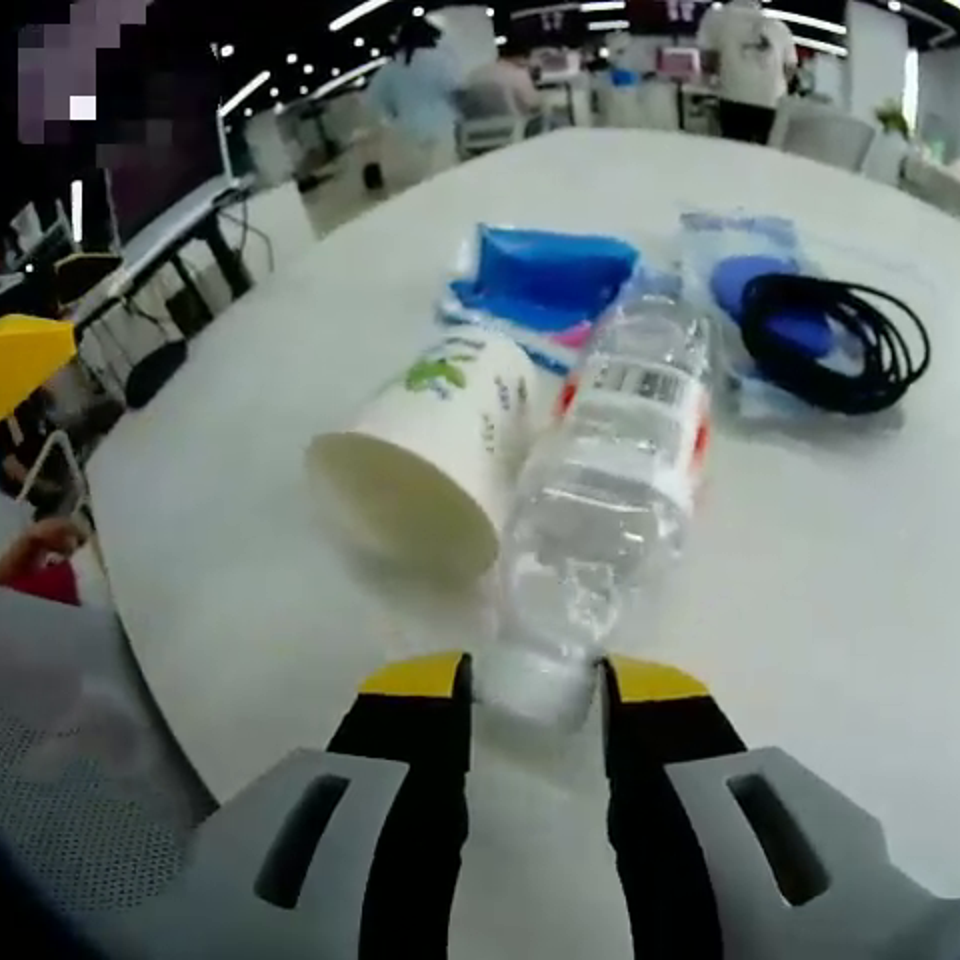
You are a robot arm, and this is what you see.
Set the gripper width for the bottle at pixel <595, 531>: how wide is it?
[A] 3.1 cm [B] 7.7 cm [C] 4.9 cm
[C] 4.9 cm
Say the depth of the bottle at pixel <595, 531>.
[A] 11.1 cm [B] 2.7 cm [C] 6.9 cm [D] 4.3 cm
[A] 11.1 cm
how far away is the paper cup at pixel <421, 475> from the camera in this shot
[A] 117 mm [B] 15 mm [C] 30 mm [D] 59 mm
[A] 117 mm
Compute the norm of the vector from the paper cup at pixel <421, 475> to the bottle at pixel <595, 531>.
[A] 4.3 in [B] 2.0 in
[B] 2.0 in
